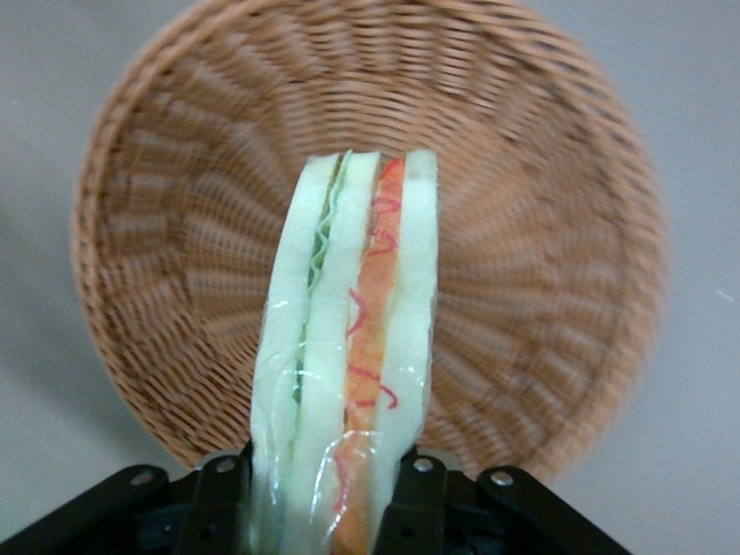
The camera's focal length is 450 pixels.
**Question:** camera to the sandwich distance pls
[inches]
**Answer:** Measured from the camera, the sandwich is 5.3 inches away.

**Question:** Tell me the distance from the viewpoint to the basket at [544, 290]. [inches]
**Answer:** The estimated depth of the basket at [544, 290] from the camera is 9.9 inches.

